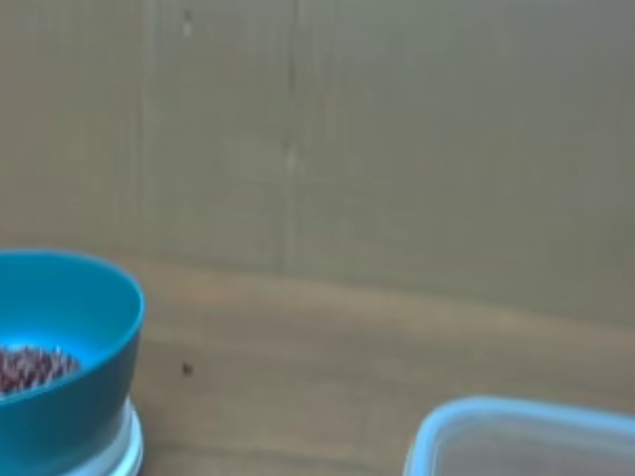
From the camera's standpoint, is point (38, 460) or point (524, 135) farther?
point (524, 135)

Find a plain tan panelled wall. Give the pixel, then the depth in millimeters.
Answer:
(491, 97), 567 millimeters

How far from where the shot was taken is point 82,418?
11.75 inches

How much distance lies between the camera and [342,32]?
0.577 metres

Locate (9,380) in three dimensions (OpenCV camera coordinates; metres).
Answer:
(-0.165, 0.076, 0.349)

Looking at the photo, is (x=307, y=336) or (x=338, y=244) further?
(x=338, y=244)

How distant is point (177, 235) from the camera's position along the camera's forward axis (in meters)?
0.669

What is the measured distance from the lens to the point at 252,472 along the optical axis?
1.251ft

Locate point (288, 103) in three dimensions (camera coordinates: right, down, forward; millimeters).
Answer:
(-27, -117, 604)

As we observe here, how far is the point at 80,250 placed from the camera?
0.684 metres

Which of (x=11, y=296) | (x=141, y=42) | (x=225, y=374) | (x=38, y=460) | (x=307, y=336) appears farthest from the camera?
(x=141, y=42)

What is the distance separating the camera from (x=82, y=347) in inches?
15.59

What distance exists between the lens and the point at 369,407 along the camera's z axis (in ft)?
1.483

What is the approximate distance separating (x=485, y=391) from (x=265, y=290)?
0.223 meters

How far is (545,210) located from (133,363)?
388mm

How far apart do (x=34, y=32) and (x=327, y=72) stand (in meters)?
0.285

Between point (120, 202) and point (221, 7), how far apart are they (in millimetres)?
213

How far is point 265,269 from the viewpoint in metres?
0.658
